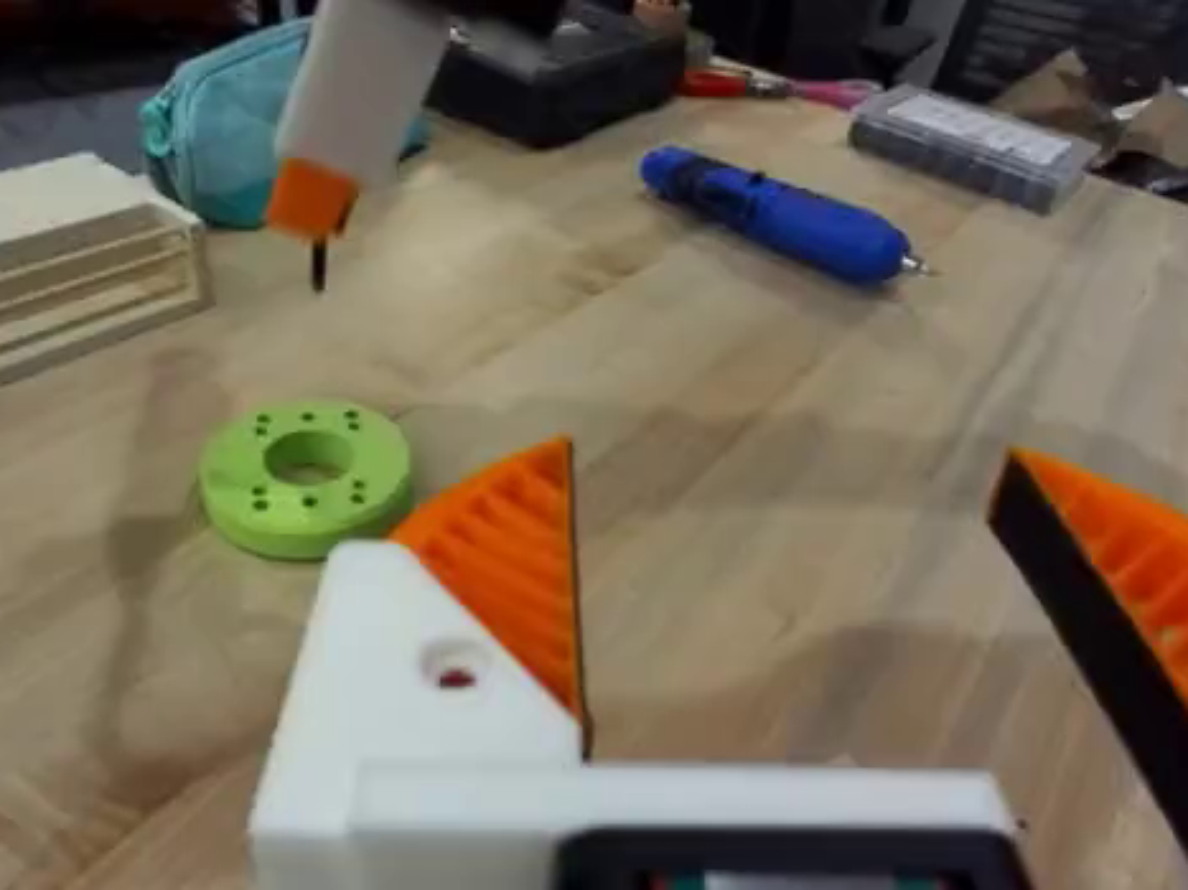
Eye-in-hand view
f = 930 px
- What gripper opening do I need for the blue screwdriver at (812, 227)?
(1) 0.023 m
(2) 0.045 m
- (2)
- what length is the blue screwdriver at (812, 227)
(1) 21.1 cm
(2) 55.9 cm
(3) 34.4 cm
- (1)
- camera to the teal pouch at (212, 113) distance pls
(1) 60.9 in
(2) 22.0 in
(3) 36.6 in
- (2)
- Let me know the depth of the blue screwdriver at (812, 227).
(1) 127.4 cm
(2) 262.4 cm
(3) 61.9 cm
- (3)
